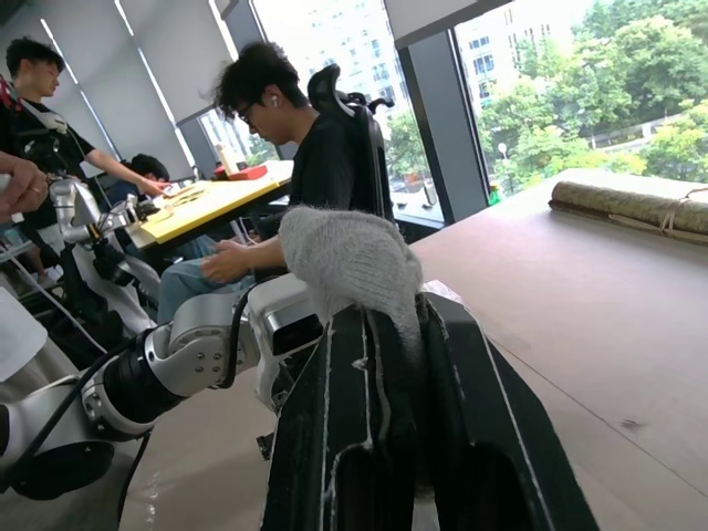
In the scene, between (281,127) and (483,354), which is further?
(281,127)

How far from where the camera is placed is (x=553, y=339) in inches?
15.95

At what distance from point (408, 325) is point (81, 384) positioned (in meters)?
0.341

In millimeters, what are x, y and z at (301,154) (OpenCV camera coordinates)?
(-135, -264, 1027)

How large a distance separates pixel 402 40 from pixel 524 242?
0.860 meters

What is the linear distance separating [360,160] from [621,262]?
0.664 m

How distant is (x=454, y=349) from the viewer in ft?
0.225

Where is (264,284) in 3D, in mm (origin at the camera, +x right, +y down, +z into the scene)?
(-60, 12, 282)

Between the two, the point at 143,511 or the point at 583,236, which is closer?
the point at 143,511

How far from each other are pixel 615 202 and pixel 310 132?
686 mm

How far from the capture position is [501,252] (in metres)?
0.585

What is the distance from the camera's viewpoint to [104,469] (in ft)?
1.118

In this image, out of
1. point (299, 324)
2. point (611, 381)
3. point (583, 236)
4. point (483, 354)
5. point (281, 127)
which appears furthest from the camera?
point (281, 127)

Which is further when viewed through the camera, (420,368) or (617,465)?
(617,465)

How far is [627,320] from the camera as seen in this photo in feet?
1.291

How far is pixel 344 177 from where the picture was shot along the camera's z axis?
981 millimetres

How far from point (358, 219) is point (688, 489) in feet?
0.950

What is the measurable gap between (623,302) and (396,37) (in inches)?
41.50

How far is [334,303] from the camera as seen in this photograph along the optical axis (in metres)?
0.092

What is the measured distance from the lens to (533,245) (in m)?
0.572

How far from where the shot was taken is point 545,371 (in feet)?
1.226

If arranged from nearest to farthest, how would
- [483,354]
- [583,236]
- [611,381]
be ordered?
[483,354] → [611,381] → [583,236]

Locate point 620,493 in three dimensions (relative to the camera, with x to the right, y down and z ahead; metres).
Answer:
(0.160, 0.140, 0.266)
